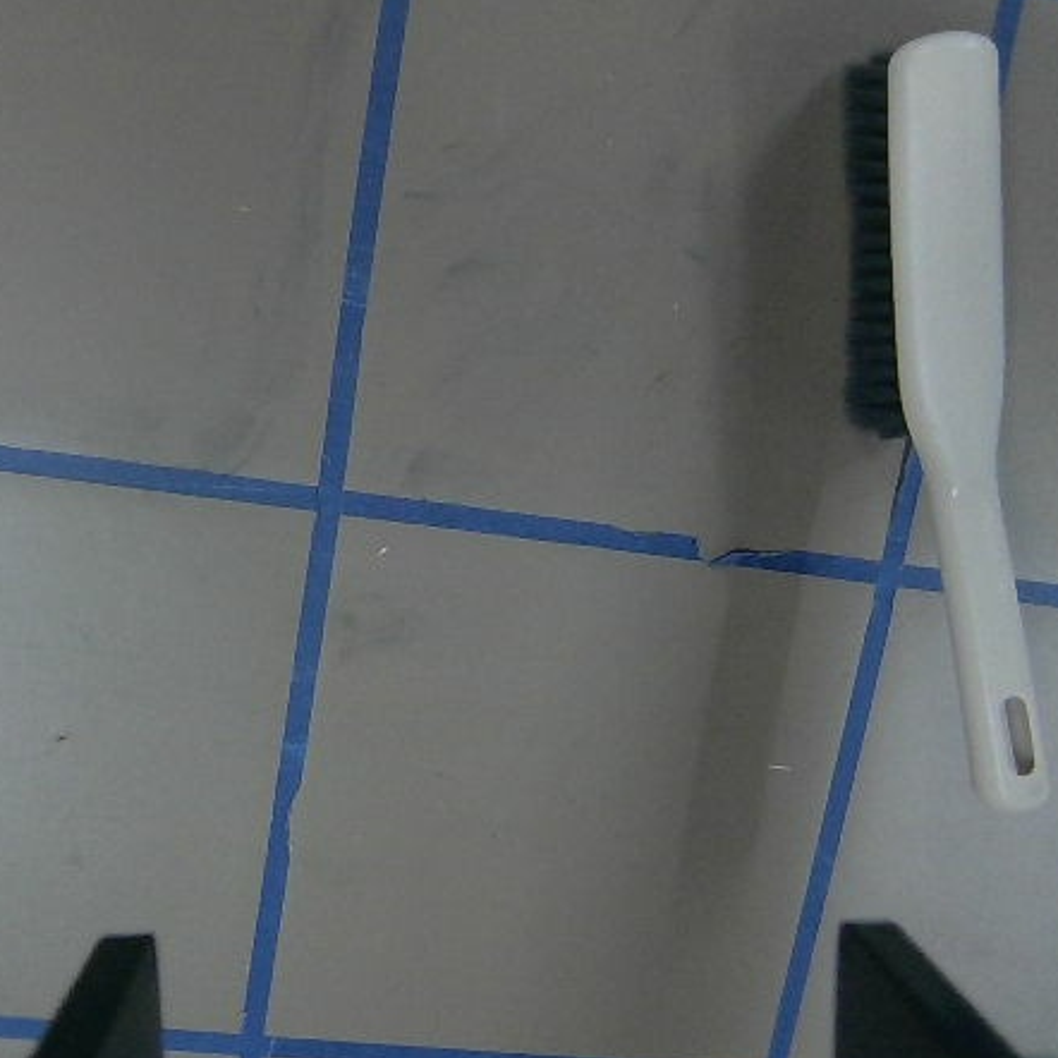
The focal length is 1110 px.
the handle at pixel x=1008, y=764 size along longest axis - 12 cm
